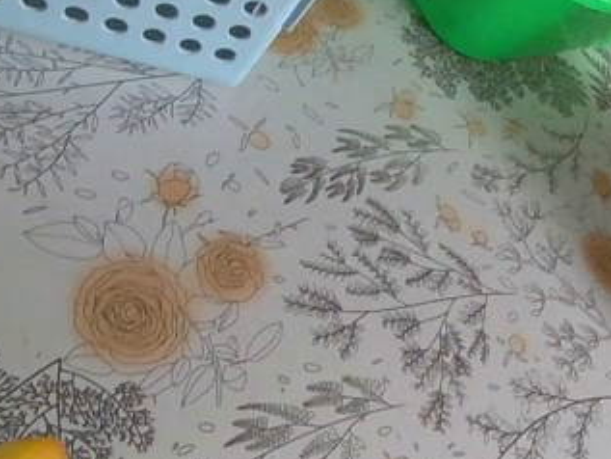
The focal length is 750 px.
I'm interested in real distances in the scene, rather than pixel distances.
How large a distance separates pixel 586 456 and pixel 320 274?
14.5 cm

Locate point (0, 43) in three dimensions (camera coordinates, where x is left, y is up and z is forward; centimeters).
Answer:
(11.5, 7.1, 29.3)

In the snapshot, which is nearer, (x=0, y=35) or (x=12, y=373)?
(x=12, y=373)

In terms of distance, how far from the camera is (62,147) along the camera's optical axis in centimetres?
28.4

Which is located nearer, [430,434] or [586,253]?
[430,434]

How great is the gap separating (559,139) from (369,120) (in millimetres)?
136

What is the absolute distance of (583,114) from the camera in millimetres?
456

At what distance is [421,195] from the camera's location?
356 mm

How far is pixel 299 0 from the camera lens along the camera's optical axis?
282mm

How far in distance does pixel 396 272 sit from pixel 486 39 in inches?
6.06

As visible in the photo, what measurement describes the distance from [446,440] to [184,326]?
0.372 feet

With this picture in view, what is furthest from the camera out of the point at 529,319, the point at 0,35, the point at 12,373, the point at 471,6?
the point at 471,6

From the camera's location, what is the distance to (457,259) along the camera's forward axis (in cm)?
34.7

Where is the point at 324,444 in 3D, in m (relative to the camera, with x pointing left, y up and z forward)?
(-0.007, -0.077, 0.275)

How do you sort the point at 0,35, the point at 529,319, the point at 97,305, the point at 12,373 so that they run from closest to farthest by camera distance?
the point at 12,373, the point at 97,305, the point at 0,35, the point at 529,319

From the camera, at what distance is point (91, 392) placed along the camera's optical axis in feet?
0.81

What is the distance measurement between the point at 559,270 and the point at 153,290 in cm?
21.0

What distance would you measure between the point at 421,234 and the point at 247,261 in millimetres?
90

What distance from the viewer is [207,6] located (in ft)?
0.93

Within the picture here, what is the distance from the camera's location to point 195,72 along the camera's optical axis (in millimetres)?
319

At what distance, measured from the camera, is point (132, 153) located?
0.30 m

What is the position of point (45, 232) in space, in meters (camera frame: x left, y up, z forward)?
(0.088, -0.001, 0.266)

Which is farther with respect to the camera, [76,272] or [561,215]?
[561,215]
